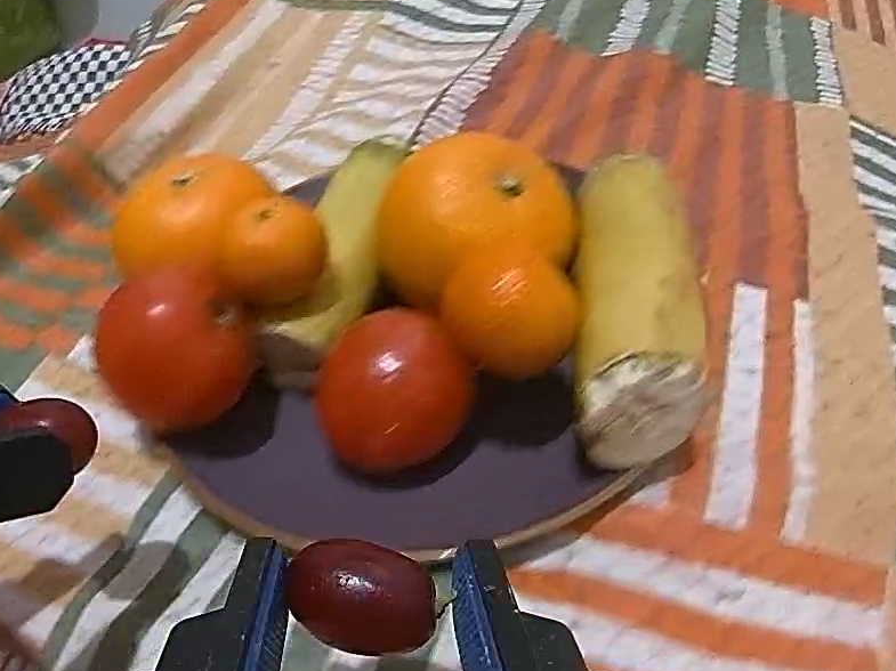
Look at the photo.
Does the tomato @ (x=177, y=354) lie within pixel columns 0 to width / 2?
yes
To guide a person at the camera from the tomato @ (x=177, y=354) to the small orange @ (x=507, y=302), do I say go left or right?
right
